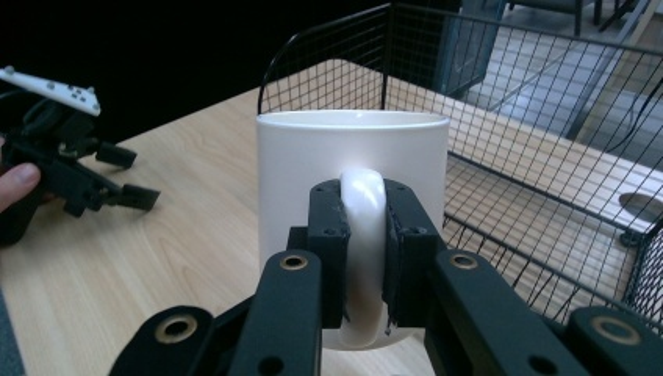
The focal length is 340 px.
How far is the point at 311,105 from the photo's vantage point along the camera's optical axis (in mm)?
555

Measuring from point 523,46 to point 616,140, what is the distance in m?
1.146

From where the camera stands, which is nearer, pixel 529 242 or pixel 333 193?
pixel 333 193

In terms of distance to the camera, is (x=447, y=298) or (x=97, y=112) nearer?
(x=447, y=298)

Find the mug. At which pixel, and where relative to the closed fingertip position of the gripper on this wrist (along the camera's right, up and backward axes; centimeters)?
[352, 165], offset (-0.3, 1.3, 1.5)

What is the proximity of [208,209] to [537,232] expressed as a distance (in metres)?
0.342

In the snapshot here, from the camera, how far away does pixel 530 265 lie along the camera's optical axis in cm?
30.9

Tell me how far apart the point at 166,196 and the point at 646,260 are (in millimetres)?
486

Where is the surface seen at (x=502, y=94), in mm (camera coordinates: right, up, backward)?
(856, 462, -1686)

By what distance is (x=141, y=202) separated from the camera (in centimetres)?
35.3

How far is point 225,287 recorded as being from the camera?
29.9 cm

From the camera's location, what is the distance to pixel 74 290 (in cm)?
30.0

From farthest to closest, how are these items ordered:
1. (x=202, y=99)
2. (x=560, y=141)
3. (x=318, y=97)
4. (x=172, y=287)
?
1. (x=202, y=99)
2. (x=318, y=97)
3. (x=560, y=141)
4. (x=172, y=287)

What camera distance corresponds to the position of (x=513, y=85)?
183.7 centimetres

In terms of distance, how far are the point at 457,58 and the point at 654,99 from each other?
2.439 ft

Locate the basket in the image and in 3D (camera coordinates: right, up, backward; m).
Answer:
(546, 148), at (0.284, 0.052, -0.445)

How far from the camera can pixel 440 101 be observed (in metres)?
0.545

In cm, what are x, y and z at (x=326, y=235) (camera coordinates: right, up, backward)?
(-0.1, -1.0, -7.2)

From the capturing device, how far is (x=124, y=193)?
13.25 inches
